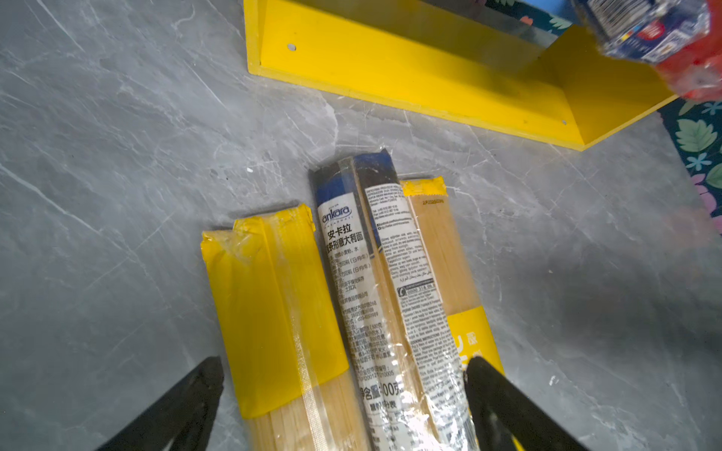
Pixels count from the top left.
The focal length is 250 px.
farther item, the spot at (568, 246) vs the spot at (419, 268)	The spot at (568, 246)
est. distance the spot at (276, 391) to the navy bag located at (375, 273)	10.1 centimetres
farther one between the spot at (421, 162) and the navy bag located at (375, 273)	The spot at (421, 162)
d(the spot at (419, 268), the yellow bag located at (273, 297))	11.5 centimetres
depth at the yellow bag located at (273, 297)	18.0 centimetres
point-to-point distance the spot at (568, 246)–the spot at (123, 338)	47.3 centimetres
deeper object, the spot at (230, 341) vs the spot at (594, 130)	The spot at (594, 130)
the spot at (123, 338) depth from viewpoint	17.2 centimetres
